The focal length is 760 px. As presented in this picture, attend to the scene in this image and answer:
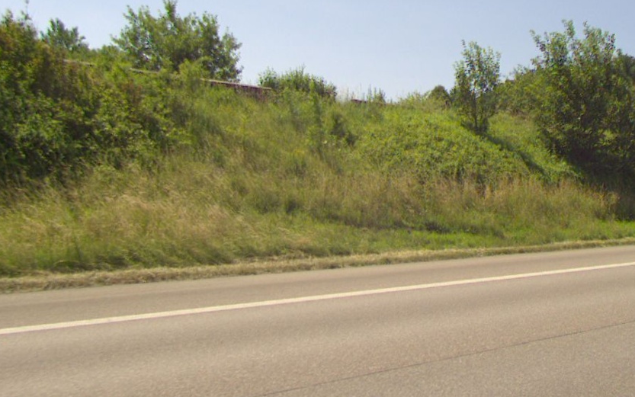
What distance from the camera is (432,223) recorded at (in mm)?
22426

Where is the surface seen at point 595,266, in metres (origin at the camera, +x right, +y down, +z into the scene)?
(5.58, 1.31, 14.78)

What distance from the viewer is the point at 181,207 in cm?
1769

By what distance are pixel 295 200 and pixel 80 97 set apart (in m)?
6.02

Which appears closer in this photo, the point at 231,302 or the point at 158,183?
the point at 231,302

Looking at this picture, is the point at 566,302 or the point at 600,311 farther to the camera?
the point at 566,302

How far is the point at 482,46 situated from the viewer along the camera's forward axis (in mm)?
29806

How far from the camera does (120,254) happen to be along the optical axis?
49.8ft

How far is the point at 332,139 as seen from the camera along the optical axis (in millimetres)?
24882

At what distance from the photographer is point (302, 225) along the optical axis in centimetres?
1961

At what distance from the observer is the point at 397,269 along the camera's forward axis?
47.7 feet

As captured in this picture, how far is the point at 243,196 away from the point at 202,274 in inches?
252

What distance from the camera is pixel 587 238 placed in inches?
945

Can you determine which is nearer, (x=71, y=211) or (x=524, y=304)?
(x=524, y=304)

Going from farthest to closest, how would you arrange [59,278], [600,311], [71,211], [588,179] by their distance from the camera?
[588,179]
[71,211]
[59,278]
[600,311]

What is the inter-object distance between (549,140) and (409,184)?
10.7m

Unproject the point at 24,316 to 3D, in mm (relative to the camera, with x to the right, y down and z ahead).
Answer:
(-3458, 1342, 9315)

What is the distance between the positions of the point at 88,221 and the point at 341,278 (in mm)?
6181

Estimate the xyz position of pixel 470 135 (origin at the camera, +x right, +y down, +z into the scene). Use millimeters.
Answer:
(5726, -2273, 27788)

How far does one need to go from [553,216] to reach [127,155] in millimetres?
14540

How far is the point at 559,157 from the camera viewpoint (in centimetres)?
3024

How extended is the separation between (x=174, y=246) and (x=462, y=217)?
33.6 ft

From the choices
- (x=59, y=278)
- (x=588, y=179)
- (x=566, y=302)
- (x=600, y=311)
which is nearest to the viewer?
(x=600, y=311)
